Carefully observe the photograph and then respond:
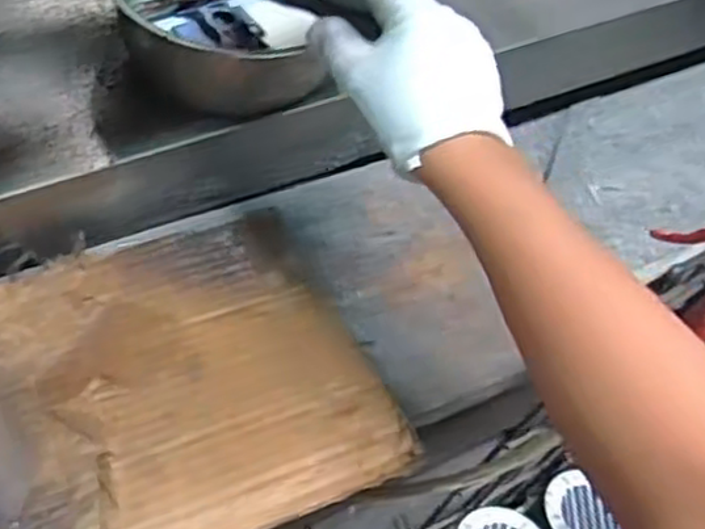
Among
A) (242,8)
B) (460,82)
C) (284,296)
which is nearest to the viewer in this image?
(460,82)

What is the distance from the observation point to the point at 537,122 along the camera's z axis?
86.3cm

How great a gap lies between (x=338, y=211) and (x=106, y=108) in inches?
7.27

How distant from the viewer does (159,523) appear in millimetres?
464

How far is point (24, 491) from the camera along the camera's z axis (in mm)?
434

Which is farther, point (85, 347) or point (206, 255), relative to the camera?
point (206, 255)

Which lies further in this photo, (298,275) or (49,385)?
(298,275)

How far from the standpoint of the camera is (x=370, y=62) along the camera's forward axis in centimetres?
45.7

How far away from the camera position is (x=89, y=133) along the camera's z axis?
56.5 cm

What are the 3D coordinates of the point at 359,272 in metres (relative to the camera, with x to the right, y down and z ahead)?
(0.002, 0.005, 0.615)

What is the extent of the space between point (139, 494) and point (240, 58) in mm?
282

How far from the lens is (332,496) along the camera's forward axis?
0.49m

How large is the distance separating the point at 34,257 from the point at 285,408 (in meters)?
0.20

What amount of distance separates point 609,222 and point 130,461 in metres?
0.48

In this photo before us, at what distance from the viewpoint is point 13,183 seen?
52.9 centimetres

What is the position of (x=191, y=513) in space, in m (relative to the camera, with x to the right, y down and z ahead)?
(-0.092, 0.140, 0.477)

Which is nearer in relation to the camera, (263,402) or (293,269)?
(263,402)

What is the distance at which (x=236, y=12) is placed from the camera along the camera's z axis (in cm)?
62.8

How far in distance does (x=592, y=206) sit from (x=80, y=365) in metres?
0.48

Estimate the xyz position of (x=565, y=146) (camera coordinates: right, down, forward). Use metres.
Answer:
(0.189, -0.109, 0.818)

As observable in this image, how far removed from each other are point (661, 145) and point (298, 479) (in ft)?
1.77

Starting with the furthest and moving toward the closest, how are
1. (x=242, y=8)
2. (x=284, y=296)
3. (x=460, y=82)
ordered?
(x=242, y=8) > (x=284, y=296) > (x=460, y=82)

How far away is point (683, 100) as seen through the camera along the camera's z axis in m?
0.90
